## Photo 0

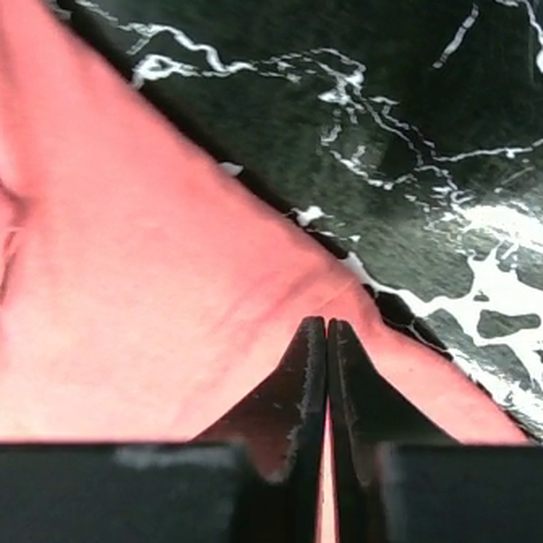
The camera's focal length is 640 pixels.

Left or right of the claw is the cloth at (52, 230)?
left
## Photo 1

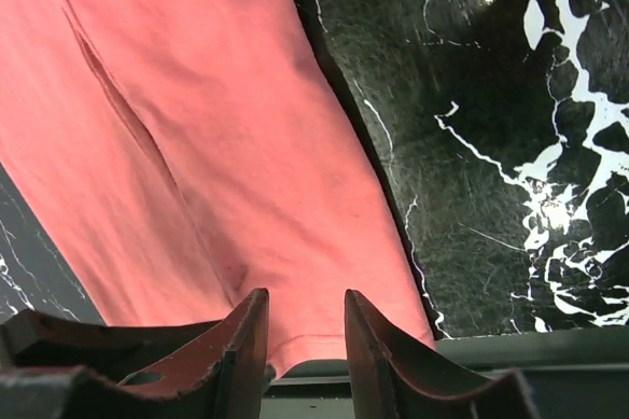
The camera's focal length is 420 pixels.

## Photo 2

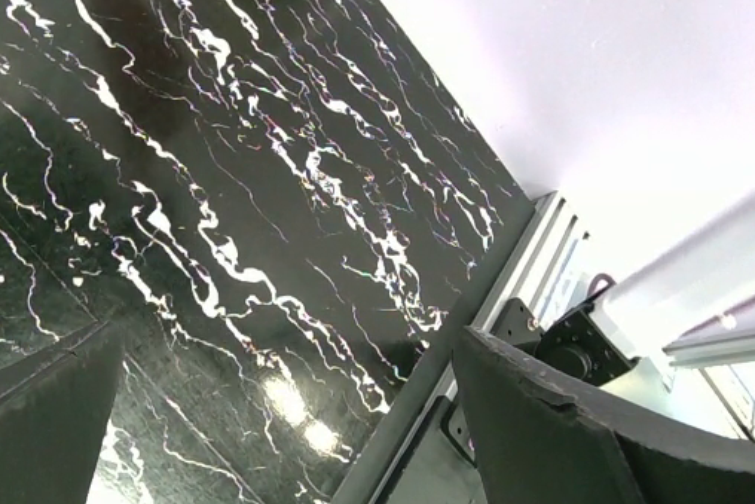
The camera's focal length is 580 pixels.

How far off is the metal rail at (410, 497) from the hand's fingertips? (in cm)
40.7
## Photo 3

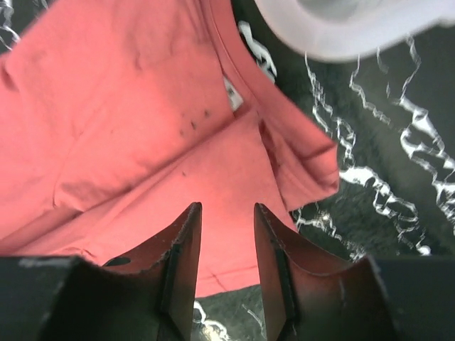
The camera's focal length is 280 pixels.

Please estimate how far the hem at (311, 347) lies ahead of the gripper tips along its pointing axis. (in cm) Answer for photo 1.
4.2
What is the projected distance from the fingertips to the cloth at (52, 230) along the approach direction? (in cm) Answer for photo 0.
5.5
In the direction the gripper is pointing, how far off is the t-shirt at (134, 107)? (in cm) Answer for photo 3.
11.2
